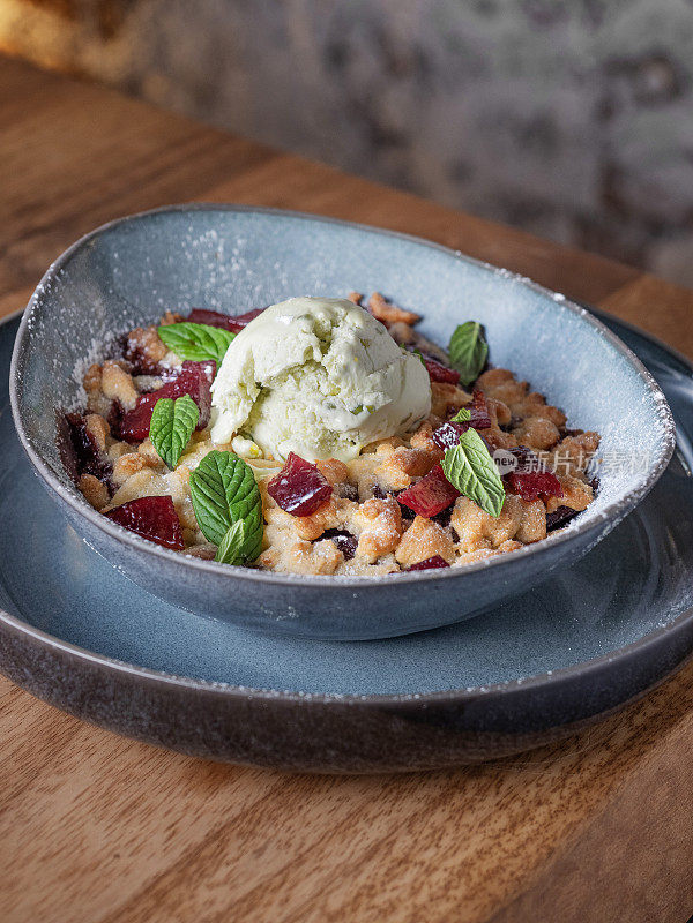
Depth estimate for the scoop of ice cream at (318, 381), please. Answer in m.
It's about 0.43m away.
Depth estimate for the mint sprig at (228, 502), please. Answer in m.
It's about 0.40m away.
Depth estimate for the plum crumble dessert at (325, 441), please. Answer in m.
It's about 0.43m away.
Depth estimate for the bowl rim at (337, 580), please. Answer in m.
It's about 0.36m away.
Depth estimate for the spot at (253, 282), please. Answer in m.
It's about 0.51m away.
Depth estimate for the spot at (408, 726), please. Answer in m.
It's about 0.35m away.
